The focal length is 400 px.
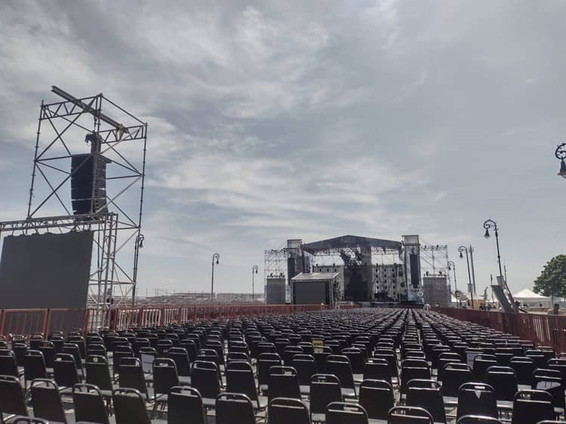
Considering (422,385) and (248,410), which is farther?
(422,385)

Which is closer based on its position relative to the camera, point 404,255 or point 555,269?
point 404,255

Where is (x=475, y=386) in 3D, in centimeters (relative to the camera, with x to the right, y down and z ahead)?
(217, 197, 445)

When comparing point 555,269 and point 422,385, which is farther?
point 555,269

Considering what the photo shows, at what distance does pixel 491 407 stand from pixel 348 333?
19.6ft

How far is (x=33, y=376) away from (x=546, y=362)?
754cm

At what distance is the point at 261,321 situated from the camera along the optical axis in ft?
44.7

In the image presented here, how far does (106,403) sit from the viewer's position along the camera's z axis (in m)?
5.29

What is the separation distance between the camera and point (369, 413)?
3984mm

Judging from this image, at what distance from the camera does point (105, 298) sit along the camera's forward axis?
1454 centimetres

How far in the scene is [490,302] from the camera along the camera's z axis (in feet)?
160

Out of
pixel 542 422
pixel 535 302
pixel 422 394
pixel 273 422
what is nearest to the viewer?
pixel 542 422

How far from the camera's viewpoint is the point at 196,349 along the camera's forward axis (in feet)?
25.3

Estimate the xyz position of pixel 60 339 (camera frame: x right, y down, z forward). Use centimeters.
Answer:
(-431, 247, 769)

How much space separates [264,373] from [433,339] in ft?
15.1

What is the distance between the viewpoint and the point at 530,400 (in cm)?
327

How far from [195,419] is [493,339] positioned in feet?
25.4

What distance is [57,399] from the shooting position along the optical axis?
379 cm

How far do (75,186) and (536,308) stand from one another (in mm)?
43486

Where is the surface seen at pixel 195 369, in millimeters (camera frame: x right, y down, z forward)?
(-1065, 1918, 4817)

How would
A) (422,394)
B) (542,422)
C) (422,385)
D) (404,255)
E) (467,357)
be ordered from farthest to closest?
(404,255) > (467,357) > (422,385) > (422,394) > (542,422)

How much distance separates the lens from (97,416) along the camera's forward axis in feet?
12.0

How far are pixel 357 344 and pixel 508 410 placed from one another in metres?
3.26
